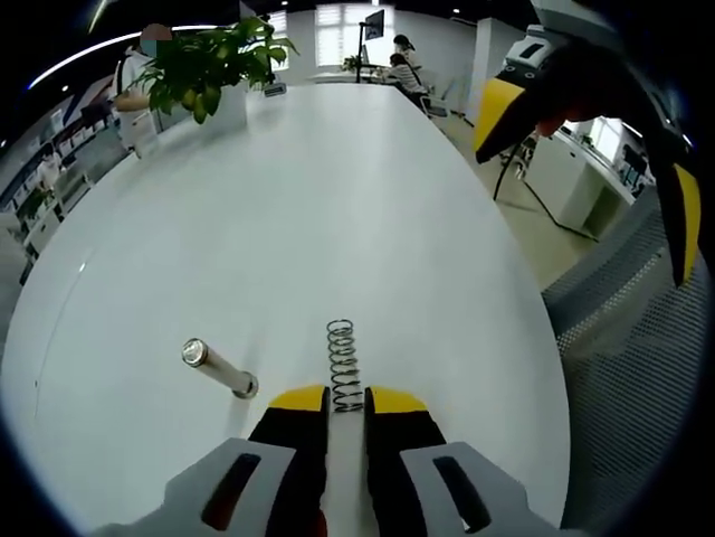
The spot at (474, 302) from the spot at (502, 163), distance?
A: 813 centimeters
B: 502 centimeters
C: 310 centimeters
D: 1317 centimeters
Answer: C: 310 centimeters
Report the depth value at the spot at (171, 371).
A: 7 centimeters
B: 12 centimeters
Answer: B: 12 centimeters
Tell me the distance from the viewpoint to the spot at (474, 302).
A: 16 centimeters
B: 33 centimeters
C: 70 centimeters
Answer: A: 16 centimeters
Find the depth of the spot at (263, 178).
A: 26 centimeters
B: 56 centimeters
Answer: A: 26 centimeters
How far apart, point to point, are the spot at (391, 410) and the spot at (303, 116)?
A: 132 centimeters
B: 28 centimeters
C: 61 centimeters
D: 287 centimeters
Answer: C: 61 centimeters
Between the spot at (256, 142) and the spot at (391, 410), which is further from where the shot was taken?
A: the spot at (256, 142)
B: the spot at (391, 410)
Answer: A: the spot at (256, 142)
